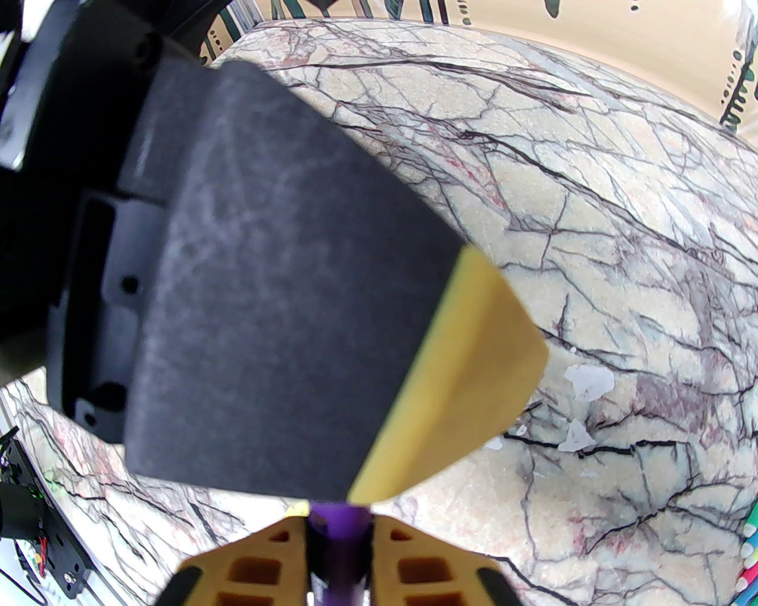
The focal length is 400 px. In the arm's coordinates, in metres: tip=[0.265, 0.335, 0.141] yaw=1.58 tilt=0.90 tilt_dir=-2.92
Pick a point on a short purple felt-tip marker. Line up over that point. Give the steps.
Short purple felt-tip marker: at (337, 533)
Going straight down, the gripper lands at: (350, 504)
Gap right in the image ≈ 0.000 m
Gap up in the image ≈ -0.005 m
Image right, in the arm's axes = (cos(yaw), sin(yaw)) = (cos(1.58), sin(1.58)) = (-0.009, 1.000)
Image up, in the arm's axes = (-sin(yaw), cos(yaw)) = (-1.000, -0.009)
Move = gap right · image right + gap up · image up = 0.000 · (-0.009, 1.000) + (-0.005) · (-1.000, -0.009) = (0.005, 0.000) m
New position = tip + move = (0.265, 0.335) + (0.005, 0.000) = (0.270, 0.335) m
Distance to move = √(0.005² + 0.000²) = 0.005 m
Lined up before the move (within 0.02 m)? 0.005 < 0.02, so yes
